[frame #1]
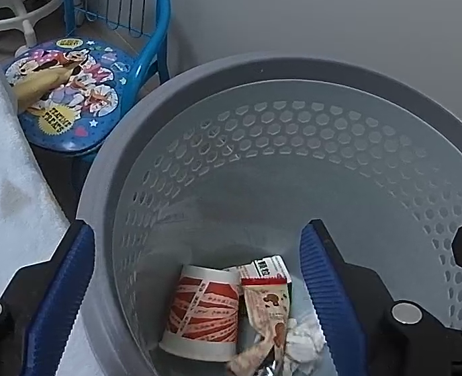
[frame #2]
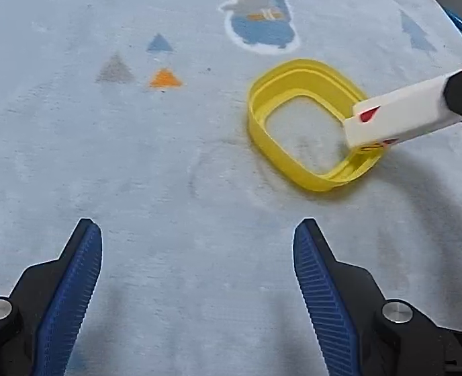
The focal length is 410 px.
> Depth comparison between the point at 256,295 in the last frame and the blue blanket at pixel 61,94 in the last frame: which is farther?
blue blanket at pixel 61,94 in the last frame
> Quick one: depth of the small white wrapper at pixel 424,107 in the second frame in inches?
6.9
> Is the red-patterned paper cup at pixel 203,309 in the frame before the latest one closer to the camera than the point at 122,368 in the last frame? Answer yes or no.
No
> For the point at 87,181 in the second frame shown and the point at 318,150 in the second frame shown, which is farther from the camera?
point at 318,150 in the second frame shown
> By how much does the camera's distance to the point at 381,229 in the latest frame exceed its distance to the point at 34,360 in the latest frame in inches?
5.1
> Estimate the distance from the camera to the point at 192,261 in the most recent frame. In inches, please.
6.5
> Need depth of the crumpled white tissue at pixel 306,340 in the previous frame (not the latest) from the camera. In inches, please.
15.0
